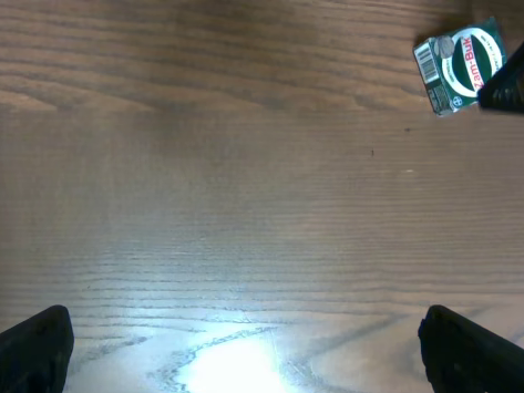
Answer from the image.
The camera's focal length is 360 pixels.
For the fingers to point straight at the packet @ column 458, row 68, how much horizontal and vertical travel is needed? right 173 millimeters / up 41 millimeters
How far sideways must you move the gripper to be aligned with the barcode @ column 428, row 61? right 155 millimeters
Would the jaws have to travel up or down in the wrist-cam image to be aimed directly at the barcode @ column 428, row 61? up
